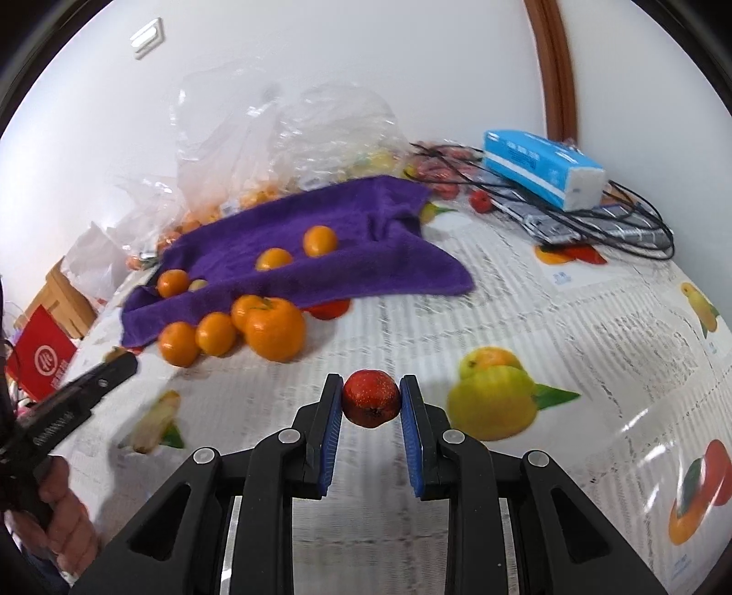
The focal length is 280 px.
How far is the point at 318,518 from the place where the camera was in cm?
10.6

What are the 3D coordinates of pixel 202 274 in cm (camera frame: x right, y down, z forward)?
(-22.2, -4.9, 32.1)

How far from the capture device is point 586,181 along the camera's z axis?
0.221 meters

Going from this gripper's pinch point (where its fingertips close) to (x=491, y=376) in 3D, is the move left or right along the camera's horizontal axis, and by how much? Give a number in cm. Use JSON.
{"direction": "right", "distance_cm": 6.8}

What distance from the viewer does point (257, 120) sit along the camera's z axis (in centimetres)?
30.5

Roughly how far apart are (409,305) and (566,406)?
5.12 inches

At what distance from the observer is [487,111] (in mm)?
422

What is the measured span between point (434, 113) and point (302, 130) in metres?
0.284

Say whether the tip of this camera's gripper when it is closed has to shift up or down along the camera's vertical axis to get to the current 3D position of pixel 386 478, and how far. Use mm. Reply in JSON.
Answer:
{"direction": "down", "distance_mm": 43}

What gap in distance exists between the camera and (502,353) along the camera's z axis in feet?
0.522

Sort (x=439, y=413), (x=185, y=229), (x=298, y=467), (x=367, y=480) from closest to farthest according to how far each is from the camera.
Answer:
1. (x=298, y=467)
2. (x=439, y=413)
3. (x=367, y=480)
4. (x=185, y=229)

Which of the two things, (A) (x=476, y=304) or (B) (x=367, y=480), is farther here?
(A) (x=476, y=304)

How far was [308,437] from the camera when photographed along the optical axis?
0.256 ft

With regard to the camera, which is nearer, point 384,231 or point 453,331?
point 453,331

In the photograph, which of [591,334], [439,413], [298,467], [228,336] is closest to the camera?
[298,467]

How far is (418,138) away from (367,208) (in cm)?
26.9

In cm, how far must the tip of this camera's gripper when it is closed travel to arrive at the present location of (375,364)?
4.6

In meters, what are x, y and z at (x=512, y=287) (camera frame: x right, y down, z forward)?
(0.108, -0.019, 0.197)

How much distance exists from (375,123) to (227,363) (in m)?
0.314

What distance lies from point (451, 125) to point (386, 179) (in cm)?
26.8

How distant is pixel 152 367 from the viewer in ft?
0.705

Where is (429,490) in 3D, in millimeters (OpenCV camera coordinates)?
(16, 48, 64)

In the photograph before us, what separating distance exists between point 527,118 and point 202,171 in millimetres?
619

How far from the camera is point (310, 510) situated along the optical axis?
0.110 m

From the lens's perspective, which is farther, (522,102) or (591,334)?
(522,102)

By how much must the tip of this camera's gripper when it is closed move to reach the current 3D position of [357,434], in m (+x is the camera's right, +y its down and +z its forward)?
(-0.009, 0.028, 0.011)

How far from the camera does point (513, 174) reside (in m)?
0.297
